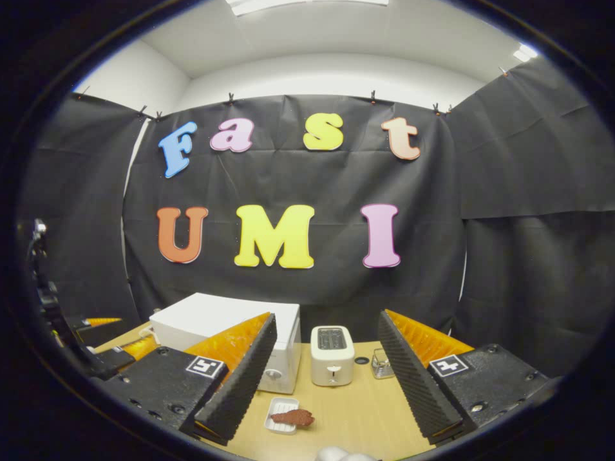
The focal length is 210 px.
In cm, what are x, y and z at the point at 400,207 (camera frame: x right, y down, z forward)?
(41.7, -11.9, 85.7)

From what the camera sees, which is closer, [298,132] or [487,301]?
[487,301]

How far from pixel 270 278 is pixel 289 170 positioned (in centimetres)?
57.3

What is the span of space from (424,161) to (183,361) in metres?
1.102

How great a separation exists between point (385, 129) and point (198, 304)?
1208 mm

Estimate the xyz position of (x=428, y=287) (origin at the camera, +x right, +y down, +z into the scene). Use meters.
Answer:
(0.574, 0.308, 0.824)

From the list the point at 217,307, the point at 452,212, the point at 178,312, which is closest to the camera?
the point at 178,312

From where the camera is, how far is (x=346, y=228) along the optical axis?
0.892 m

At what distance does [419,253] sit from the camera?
848 millimetres

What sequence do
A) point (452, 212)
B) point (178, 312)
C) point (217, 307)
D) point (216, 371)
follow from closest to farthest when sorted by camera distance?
point (216, 371) < point (178, 312) < point (217, 307) < point (452, 212)

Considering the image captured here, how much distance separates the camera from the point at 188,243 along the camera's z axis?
903 mm

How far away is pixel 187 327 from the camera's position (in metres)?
0.430

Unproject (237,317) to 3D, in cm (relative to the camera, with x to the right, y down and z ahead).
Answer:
(-21.0, 29.1, 53.6)

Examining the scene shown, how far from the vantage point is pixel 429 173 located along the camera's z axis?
2.758ft

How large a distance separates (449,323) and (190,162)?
1689 mm

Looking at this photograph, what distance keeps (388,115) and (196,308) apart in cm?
131.8

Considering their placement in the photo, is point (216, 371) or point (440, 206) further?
point (440, 206)

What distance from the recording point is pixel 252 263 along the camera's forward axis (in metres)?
0.908

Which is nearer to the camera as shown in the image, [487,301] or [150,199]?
[487,301]

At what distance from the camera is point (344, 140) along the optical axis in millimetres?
909

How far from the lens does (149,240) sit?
2.967ft

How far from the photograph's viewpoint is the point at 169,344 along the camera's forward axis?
41.2 cm

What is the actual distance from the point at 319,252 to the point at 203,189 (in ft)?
2.173
